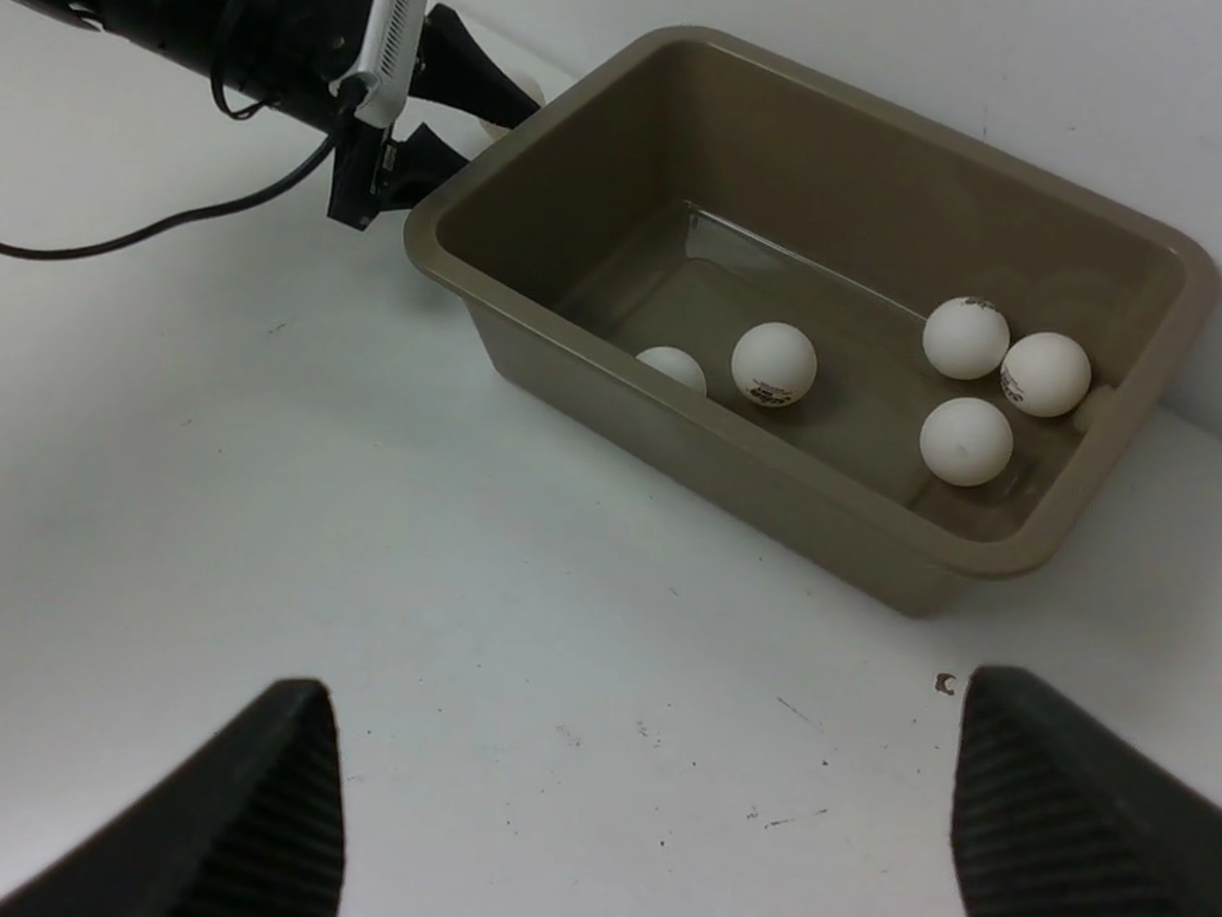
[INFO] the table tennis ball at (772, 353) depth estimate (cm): 58.5
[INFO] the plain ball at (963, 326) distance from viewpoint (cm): 59.5
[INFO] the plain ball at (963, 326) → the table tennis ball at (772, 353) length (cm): 9.3
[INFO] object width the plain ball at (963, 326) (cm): 4.0
